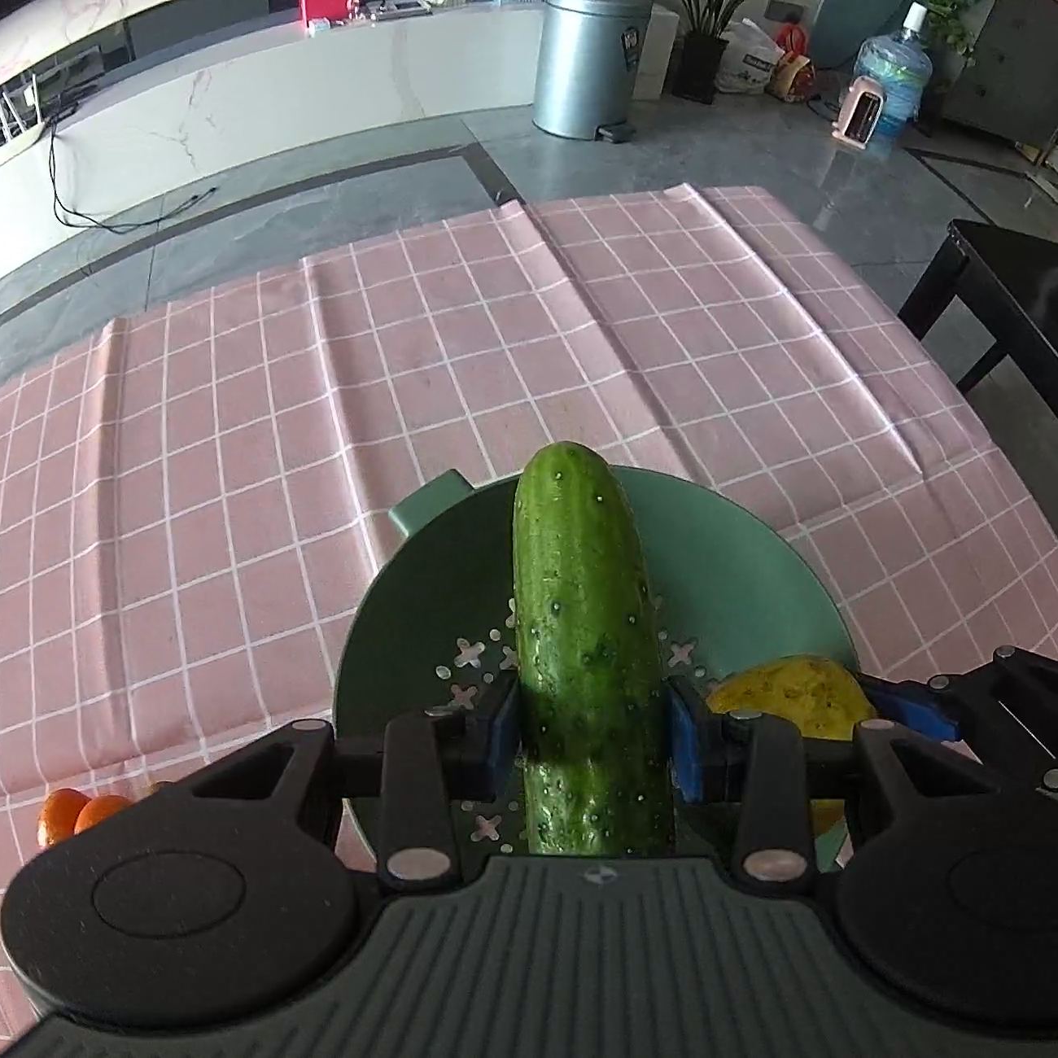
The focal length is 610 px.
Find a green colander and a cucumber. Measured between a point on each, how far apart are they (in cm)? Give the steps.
Green colander: pixel (733, 592), depth: about 26.9 cm
Cucumber: pixel (597, 795), depth: about 11.8 cm
Difference in the image plane: about 6.8 cm
Depth difference = 26.9 - 11.8 = 15.1 cm
Total distance = sqrt(difference in the image plane^2 + depth difference^2) = sqrt(6.8^2 + 15.1^2) = 16.6 cm
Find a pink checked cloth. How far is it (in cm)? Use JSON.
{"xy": [168, 534], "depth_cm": 28.3}
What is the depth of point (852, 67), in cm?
171.9
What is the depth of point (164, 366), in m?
0.333
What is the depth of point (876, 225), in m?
1.336
